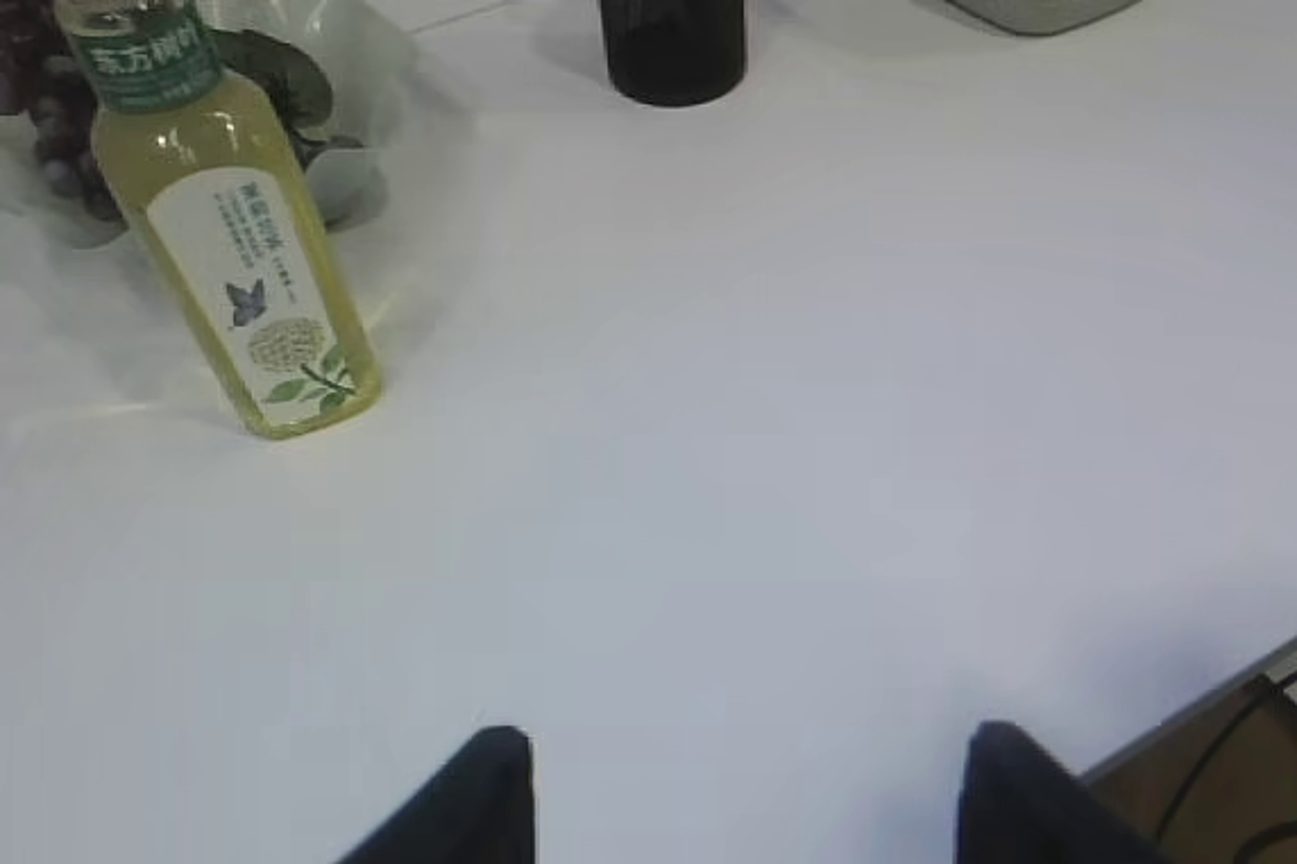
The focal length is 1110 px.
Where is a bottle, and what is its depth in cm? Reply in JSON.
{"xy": [189, 141], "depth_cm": 37.3}
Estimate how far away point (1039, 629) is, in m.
0.401
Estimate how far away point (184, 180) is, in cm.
37.8
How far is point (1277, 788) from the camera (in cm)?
117.1
